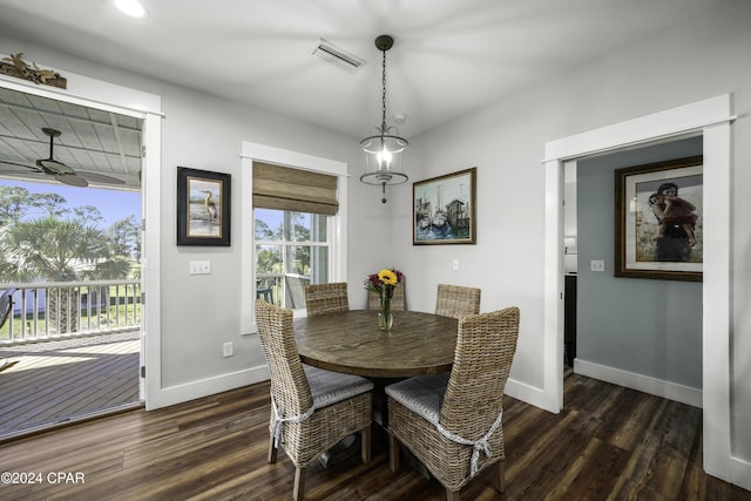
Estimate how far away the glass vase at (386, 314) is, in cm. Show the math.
Opposite edges: (385, 297), (385, 330)
Real size: about 22.8 cm
Size in pixels = 330 - 297 = 33 px
Focal length: about 300 px
Depth = focal length * real size / size in pixels = 300 * 22.8 / 33 = 207.3 cm
